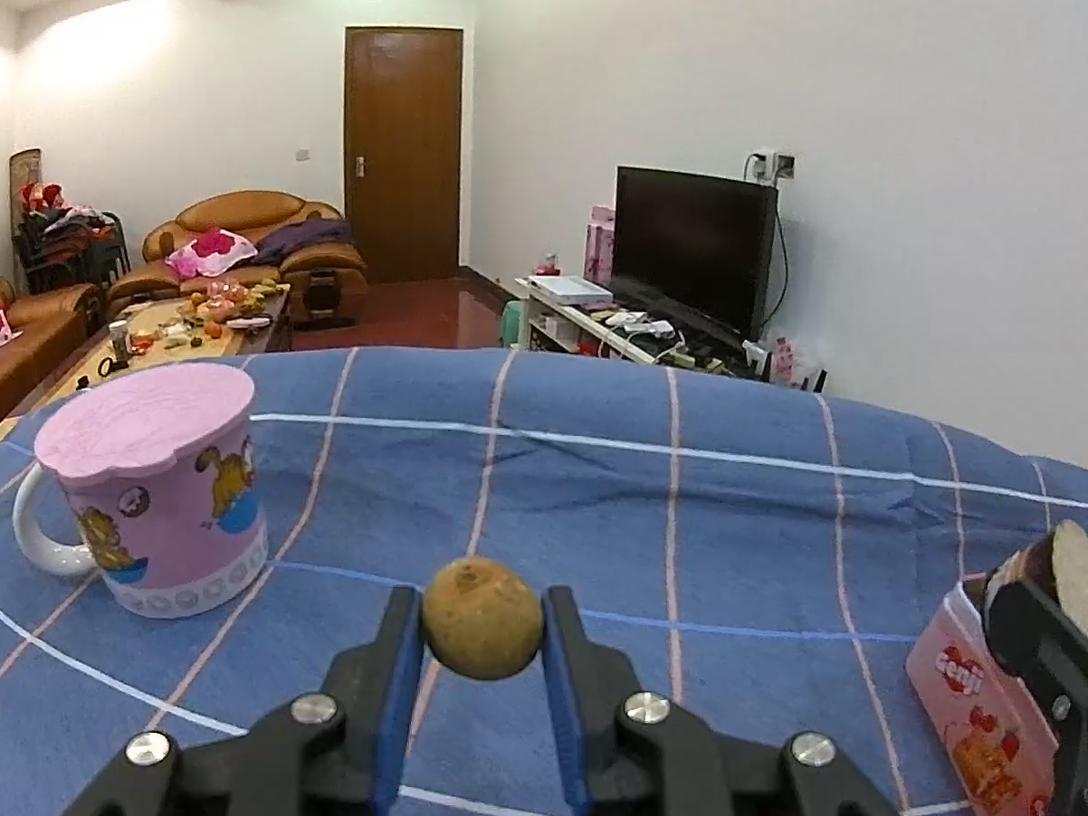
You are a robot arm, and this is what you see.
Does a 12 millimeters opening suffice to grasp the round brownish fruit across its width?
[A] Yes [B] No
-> B
